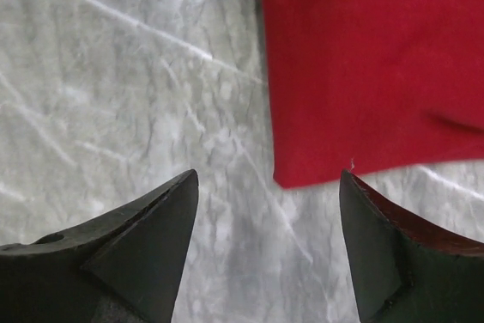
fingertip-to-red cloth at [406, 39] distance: 10.0 centimeters
